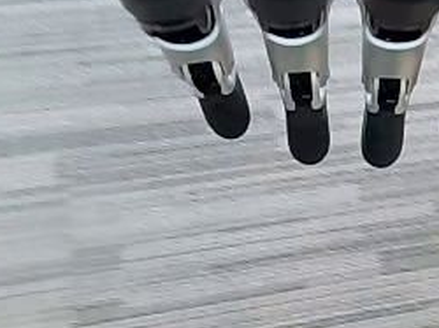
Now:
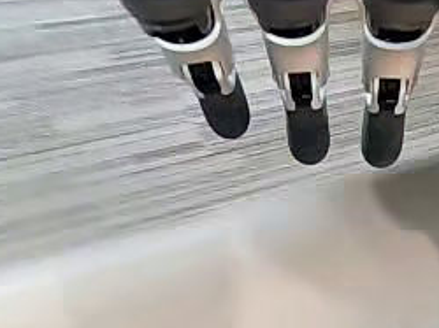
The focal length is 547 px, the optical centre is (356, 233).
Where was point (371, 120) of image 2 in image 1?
on the gripper
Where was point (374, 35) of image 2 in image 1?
on the gripper
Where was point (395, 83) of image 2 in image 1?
on the gripper
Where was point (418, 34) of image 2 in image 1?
on the gripper
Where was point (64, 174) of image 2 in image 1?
hidden
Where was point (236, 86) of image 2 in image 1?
on the gripper
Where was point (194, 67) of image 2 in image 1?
on the gripper
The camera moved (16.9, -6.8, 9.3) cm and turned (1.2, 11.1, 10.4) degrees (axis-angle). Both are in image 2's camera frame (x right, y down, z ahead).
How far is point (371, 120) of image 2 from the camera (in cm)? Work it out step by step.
In image 1: it moves with the camera, so can't triangulate
Depth by eye ≈ 17.8 cm
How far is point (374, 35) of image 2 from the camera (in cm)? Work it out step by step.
In image 1: it moves with the camera, so can't triangulate
Depth by eye ≈ 14.6 cm
